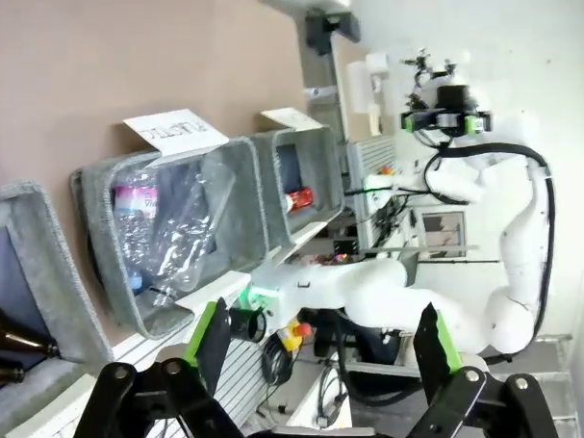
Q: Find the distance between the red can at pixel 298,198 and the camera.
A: 0.808 meters
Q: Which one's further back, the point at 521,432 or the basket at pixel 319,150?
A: the basket at pixel 319,150
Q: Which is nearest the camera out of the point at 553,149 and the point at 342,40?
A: the point at 342,40
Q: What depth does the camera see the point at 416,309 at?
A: 0.718 meters
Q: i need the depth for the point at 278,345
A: 1.026 meters
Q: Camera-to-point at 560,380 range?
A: 2.369 meters
